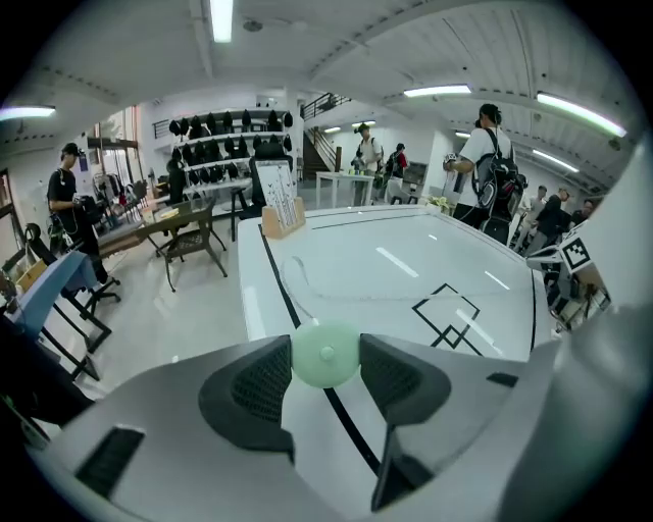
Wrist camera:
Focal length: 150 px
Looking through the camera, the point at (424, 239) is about 33.7 cm away.
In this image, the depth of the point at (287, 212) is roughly 30.6 cm.
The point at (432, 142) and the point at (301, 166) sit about 402.1 cm from each other.
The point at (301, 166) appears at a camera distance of 446.0 cm.
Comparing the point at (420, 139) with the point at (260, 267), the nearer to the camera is the point at (260, 267).
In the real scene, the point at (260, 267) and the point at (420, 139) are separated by 563.5 cm, point to point.
